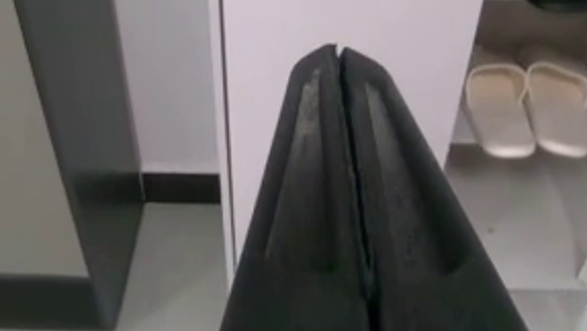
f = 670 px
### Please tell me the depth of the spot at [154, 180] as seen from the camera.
I'd say 112.0cm.

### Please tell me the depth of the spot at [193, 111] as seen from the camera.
I'd say 102.9cm.

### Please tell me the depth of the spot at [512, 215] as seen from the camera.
I'd say 96.7cm.

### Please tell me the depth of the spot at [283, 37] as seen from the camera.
I'd say 61.7cm.

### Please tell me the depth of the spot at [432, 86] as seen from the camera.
I'd say 66.0cm.

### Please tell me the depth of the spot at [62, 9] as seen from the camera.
I'd say 68.5cm.

